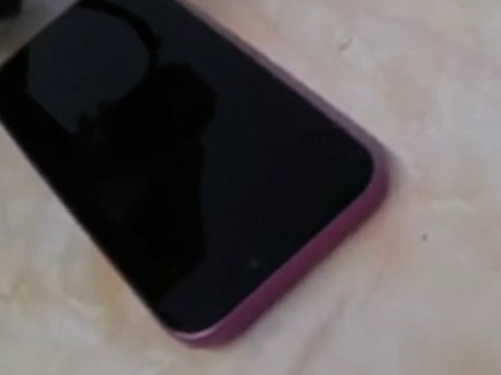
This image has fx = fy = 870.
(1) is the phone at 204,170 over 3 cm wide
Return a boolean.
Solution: True
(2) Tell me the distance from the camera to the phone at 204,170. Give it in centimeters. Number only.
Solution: 23.9
